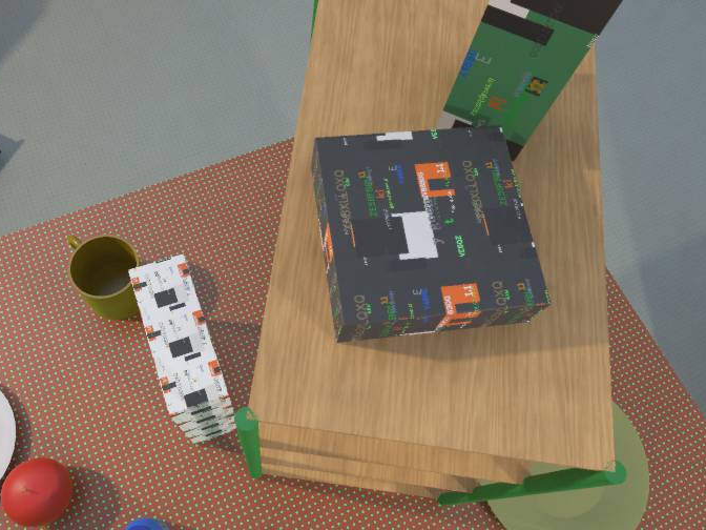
Find the real distance, not the image one, between the mug at column 104, row 274 and the point at column 265, row 434. Answer in cm. Answer: Just about 45 centimetres.
Find the real distance, not the image one, between the point at column 464, row 514 and the box at column 183, row 349. Answer in cm. Answer: Just about 43 centimetres.
Find the real distance, not the image one, between the point at column 268, row 42 and the point at column 193, row 339. Answer in cm. Answer: Just about 175 centimetres.
Find the real distance, not the image one, between the point at column 230, row 107 and the point at column 287, row 462. Answer in cm. Answer: Just about 158 centimetres.
How much distance separates the camera from the point at column 193, row 339 in cm? Answer: Roughly 62 centimetres.
